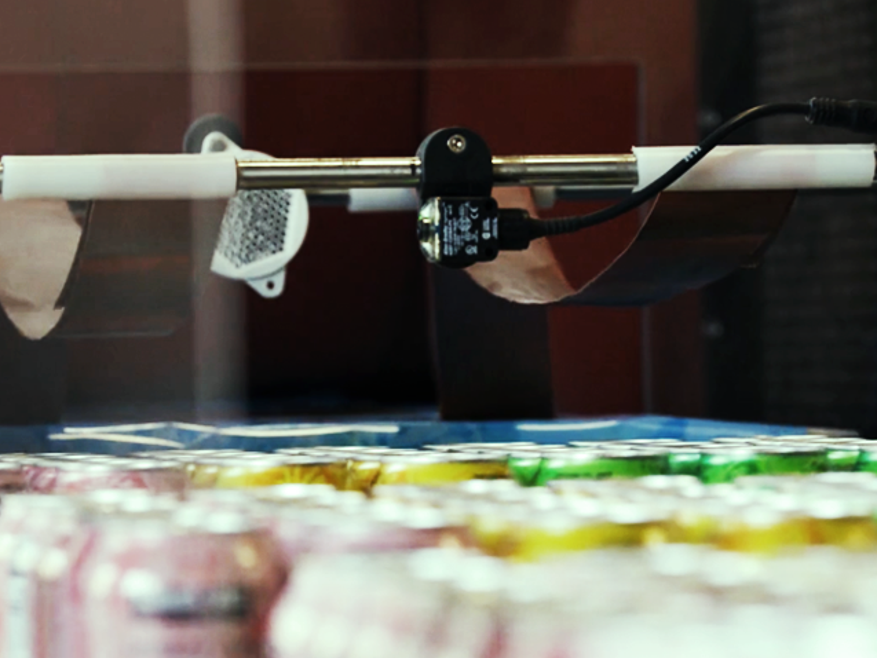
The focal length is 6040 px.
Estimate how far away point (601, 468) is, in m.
2.789
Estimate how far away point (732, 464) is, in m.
2.797
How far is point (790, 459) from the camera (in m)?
2.804
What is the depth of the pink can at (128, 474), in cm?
274.7
